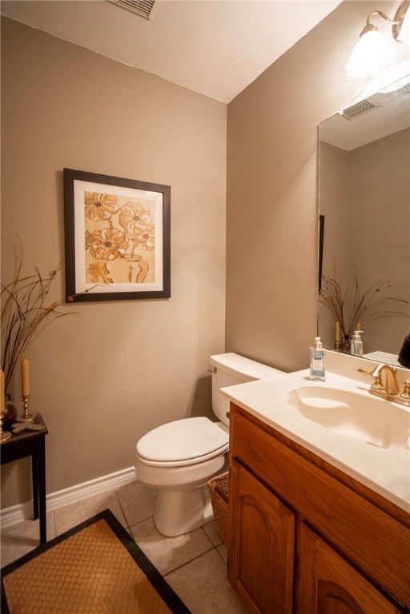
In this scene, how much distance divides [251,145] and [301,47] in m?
0.51

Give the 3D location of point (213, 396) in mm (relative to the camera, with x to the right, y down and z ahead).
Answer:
(53, 563, 1851)

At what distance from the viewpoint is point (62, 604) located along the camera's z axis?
1148 mm

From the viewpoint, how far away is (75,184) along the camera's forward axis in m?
1.57

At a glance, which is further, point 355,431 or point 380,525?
point 355,431

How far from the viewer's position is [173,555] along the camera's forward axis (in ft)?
4.48

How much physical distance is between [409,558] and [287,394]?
0.55 metres

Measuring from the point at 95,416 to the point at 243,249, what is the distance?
54.4 inches

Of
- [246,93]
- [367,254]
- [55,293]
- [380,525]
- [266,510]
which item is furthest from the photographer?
[246,93]

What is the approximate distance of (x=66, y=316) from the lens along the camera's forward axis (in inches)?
63.2

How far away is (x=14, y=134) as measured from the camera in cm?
143

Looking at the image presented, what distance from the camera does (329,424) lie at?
108cm

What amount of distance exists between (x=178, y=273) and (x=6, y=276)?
3.11 feet

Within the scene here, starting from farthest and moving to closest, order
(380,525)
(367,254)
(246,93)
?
(246,93) → (367,254) → (380,525)

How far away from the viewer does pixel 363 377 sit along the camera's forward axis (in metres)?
1.23

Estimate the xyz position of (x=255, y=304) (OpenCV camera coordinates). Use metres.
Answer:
(0.32, -0.02, 1.85)

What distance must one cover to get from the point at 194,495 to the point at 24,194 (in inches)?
69.3

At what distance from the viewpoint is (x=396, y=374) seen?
1.11 m

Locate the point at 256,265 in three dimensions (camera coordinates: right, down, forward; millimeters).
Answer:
(323, -263, 1837)

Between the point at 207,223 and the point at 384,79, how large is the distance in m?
1.16

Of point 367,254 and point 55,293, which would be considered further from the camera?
point 55,293

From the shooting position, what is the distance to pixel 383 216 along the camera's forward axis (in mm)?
1172

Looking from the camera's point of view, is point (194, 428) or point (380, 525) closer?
point (380, 525)
